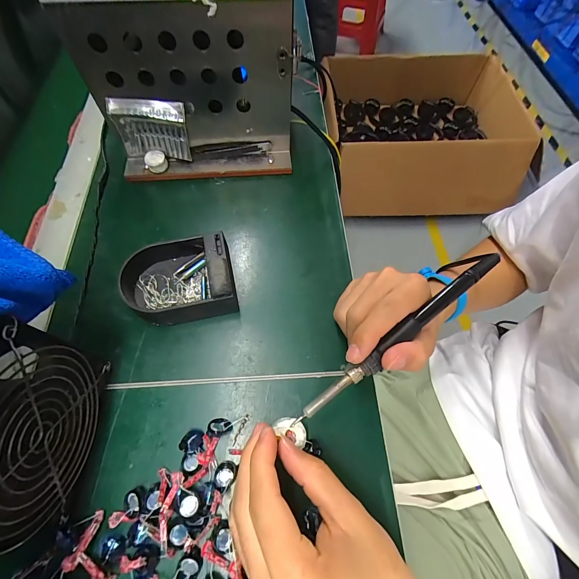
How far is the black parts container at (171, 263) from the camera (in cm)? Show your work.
Opposite edges: (119, 292), (232, 271)
Physical size ≈ 11.0 cm
Apparent size = √((232 − 119)² + (292 − 271)²) = 115 px
Focal length ≈ 300 px
Depth = focal length × physical size / apparent size = 300 × 11.0 / 115 = 28.7 cm
